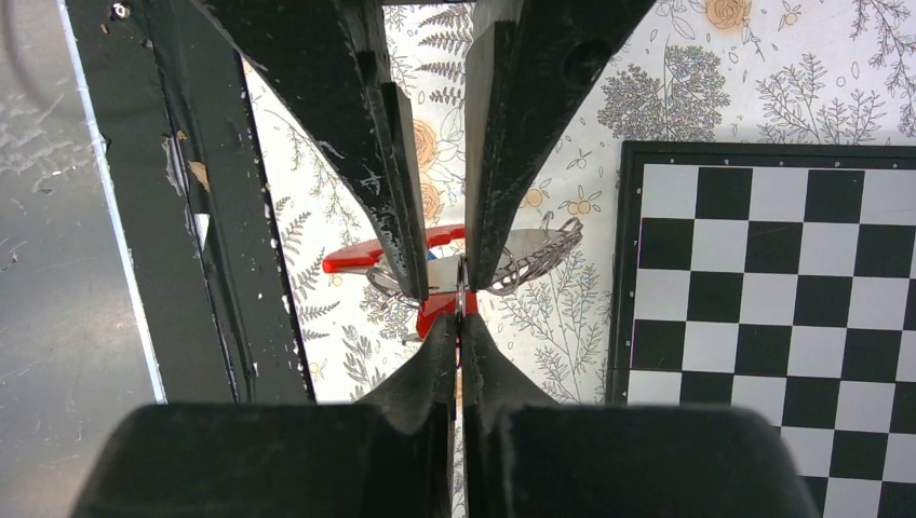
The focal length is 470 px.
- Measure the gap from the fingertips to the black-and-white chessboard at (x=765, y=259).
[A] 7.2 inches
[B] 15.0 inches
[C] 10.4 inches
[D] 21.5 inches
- [C]
